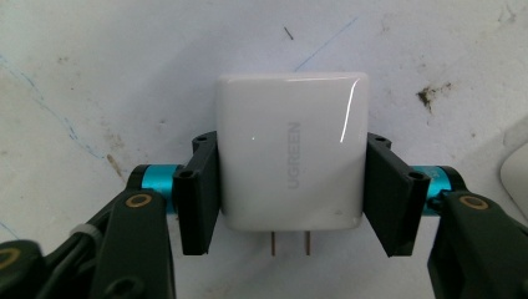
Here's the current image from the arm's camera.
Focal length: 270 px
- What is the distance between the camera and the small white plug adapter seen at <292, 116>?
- 7.6 centimeters
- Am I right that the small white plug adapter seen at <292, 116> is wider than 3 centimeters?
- yes
